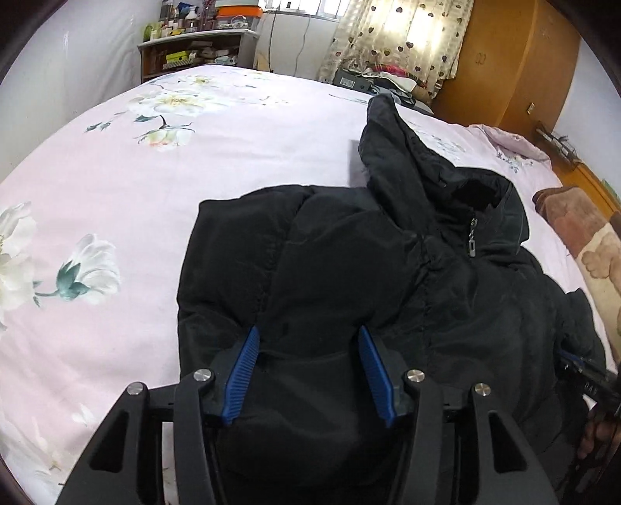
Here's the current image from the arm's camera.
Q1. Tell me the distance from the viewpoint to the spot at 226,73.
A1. 543 millimeters

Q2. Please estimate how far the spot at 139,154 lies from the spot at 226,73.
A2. 603 millimeters

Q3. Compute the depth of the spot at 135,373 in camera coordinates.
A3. 96 millimeters

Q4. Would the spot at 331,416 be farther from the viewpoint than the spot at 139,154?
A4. Nope

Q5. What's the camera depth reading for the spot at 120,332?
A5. 105 millimeters

